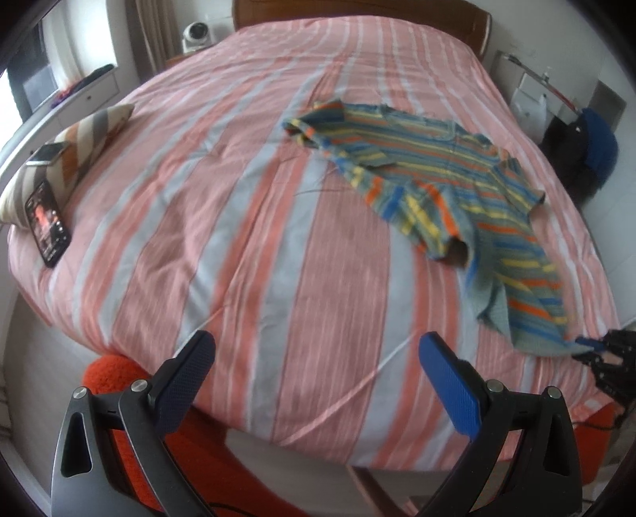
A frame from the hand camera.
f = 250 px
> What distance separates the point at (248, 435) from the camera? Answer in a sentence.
In camera coordinates, the point at (248, 435) has a depth of 18.8 centimeters.
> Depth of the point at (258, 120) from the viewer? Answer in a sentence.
In camera coordinates, the point at (258, 120) has a depth of 36.8 centimeters.
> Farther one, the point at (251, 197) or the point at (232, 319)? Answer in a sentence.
Checking the point at (251, 197) against the point at (232, 319), the farther from the camera turns out to be the point at (251, 197).
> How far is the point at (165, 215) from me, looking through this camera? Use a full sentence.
The distance from the camera to the point at (165, 215) comes out to 25.7 centimeters.
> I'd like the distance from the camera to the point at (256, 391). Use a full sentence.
The distance from the camera to the point at (256, 391) comes out to 19.1 centimeters.
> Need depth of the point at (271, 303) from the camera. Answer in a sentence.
In this image, the depth of the point at (271, 303) is roughly 21.6 centimeters.
